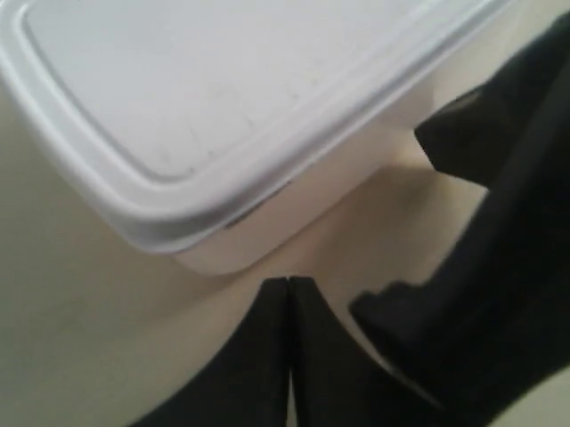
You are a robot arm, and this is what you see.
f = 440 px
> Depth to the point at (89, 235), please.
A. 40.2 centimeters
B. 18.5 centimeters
B. 18.5 centimeters
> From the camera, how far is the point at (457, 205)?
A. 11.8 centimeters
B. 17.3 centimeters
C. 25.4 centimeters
B. 17.3 centimeters
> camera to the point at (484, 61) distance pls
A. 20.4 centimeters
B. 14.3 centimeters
A. 20.4 centimeters
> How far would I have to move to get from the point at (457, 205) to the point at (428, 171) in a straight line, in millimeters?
18 millimeters
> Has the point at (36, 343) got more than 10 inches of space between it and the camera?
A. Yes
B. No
B. No
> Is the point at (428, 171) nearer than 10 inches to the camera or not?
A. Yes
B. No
A. Yes
